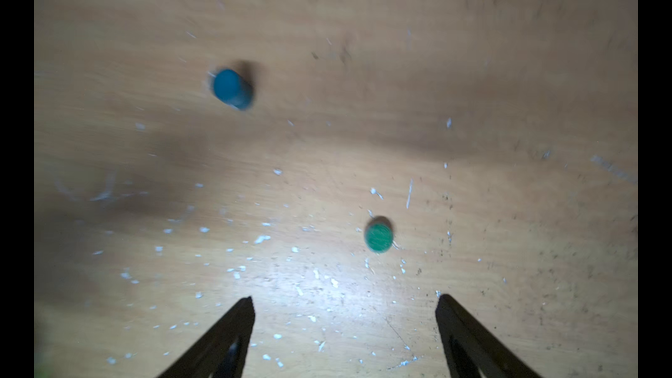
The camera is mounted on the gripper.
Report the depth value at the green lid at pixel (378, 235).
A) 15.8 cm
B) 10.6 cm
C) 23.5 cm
C

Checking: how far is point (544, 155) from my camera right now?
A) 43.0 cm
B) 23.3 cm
B

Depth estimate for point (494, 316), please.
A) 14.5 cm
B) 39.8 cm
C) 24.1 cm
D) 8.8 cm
C

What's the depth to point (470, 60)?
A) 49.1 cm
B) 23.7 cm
B

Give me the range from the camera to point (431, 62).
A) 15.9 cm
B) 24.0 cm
B

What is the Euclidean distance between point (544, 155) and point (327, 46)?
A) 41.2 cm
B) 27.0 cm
B

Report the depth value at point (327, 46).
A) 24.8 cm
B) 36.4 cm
A

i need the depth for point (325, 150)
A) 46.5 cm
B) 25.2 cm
B

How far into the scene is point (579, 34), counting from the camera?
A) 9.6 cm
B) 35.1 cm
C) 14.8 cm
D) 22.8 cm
D

